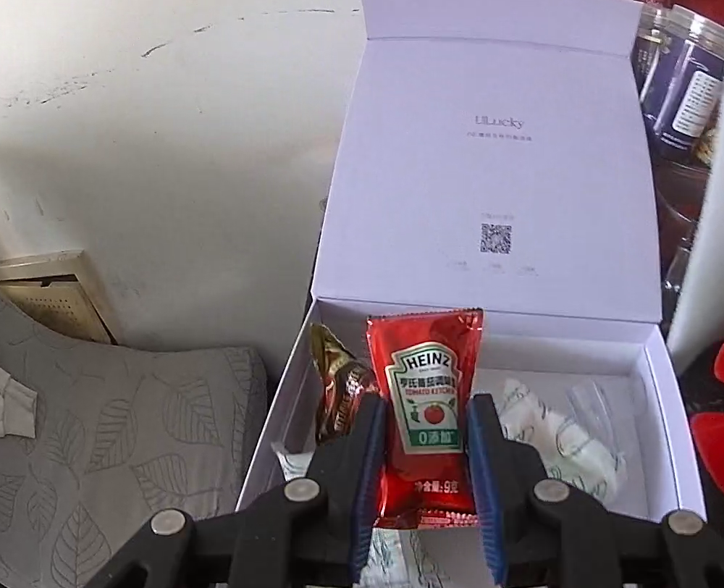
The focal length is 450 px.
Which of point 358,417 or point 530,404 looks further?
point 530,404

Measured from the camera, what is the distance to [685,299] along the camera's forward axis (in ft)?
0.647

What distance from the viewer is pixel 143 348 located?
78.5 centimetres

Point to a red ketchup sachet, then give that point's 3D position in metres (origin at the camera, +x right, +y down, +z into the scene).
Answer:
(425, 400), at (0.017, 0.030, 0.120)

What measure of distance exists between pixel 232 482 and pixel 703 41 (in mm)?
688

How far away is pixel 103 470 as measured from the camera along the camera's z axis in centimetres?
54.5

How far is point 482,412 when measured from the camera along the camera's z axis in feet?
0.348

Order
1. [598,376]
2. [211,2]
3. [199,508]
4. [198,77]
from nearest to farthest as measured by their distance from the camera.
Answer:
1. [598,376]
2. [211,2]
3. [198,77]
4. [199,508]

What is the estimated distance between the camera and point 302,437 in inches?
9.77

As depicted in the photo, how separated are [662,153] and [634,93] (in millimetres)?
53

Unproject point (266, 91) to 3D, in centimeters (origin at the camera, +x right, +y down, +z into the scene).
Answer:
(-11.3, -22.3, 45.5)

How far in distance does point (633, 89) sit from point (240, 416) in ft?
2.066

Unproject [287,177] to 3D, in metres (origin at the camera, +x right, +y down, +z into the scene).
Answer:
(-0.093, -0.141, 0.527)

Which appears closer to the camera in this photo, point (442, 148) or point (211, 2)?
point (442, 148)

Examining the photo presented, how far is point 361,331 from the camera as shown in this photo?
28.8 centimetres

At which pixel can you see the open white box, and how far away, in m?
(666, 422), 0.203 m

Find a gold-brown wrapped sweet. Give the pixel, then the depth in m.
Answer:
[337, 393], 0.232 m

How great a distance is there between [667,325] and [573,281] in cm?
7.5

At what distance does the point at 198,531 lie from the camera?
73mm

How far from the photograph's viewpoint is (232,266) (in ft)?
2.070
